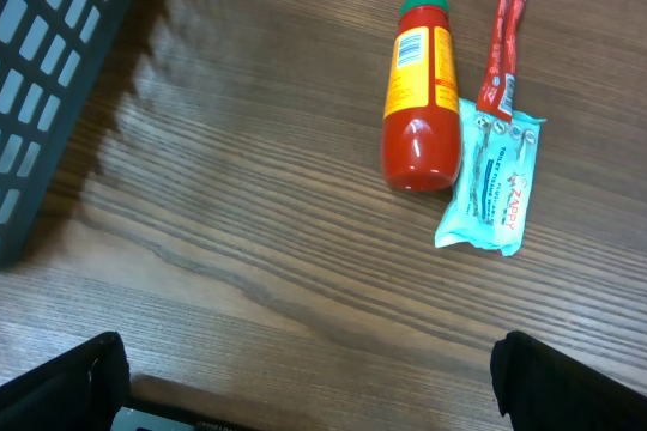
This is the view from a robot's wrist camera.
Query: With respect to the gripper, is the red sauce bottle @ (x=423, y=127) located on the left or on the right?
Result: Going by the photo, right.
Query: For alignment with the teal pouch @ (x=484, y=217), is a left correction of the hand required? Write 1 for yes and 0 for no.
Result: 0
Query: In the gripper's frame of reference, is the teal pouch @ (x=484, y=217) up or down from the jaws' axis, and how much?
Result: Move 64 mm down.
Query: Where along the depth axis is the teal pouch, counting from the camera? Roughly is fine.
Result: It's 308 mm away.
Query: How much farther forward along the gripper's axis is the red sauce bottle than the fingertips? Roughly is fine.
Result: The red sauce bottle: 211 mm.
